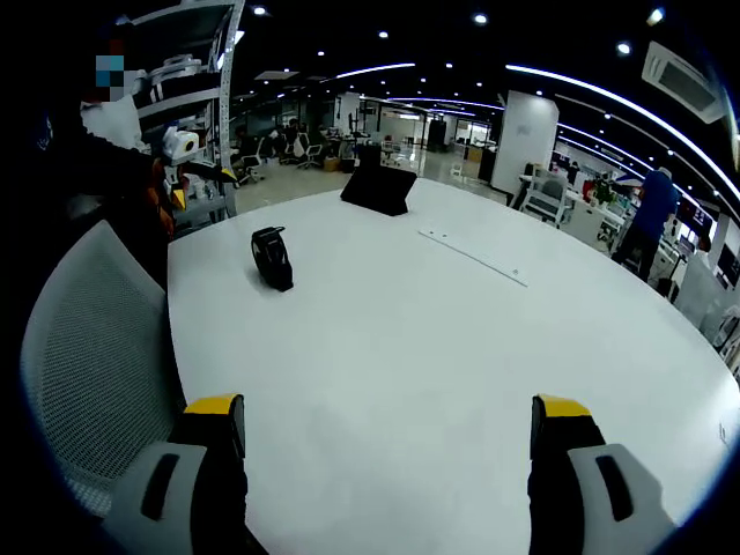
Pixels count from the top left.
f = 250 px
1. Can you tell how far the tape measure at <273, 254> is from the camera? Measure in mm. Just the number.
358
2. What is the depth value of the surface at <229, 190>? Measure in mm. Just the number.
948
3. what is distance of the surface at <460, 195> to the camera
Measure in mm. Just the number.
974
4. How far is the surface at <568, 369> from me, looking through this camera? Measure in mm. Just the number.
279
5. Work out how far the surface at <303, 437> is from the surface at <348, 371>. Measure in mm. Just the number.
97
